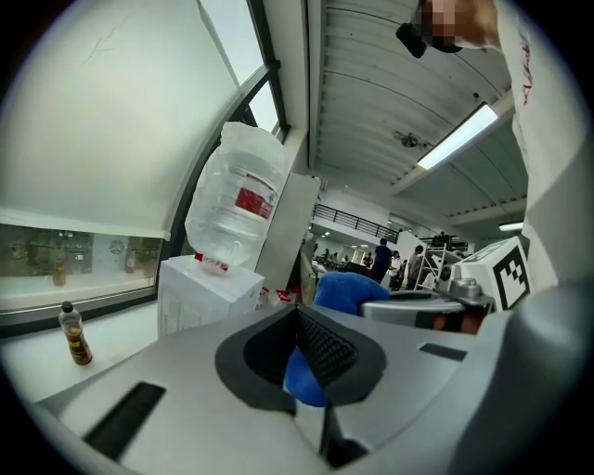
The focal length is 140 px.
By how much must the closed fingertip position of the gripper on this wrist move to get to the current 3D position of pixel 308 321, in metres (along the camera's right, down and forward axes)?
(0.000, 0.004, -0.024)

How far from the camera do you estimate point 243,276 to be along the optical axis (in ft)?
1.59

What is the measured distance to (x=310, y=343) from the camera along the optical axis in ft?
0.27

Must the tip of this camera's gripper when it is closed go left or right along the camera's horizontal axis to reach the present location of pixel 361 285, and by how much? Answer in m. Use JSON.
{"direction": "right", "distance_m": 0.057}

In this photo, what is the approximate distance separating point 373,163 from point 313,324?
308.3 centimetres

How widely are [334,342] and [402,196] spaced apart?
390.9 centimetres

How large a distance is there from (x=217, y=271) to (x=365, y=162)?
301.1cm

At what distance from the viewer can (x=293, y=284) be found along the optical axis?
166.5 centimetres

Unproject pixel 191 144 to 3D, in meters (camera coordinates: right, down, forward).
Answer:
(-0.660, -0.583, 0.665)

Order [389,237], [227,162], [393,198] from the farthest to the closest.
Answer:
[389,237]
[393,198]
[227,162]

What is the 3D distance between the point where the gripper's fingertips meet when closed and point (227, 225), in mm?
326

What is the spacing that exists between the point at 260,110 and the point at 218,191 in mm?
1471

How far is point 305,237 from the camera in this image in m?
1.91

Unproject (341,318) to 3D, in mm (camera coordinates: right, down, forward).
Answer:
(30, 55, 83)

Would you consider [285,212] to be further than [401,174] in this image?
No

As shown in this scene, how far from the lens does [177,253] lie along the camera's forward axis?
2.455ft

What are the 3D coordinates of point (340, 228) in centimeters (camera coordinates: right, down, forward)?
(137.0, -24.6, 427.9)

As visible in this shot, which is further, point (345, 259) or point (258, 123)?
point (345, 259)

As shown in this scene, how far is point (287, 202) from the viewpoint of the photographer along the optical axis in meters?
1.68

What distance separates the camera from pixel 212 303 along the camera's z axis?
12.32 inches

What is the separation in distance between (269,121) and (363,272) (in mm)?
2530

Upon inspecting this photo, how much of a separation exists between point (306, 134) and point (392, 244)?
426.9 centimetres

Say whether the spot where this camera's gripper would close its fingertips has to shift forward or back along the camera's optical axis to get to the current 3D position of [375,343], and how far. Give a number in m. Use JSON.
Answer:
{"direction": "back", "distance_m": 0.058}

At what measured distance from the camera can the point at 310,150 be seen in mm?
2395

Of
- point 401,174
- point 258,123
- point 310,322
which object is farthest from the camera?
point 401,174

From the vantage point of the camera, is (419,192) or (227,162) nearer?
(227,162)

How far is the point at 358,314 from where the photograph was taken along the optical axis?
12.5 centimetres
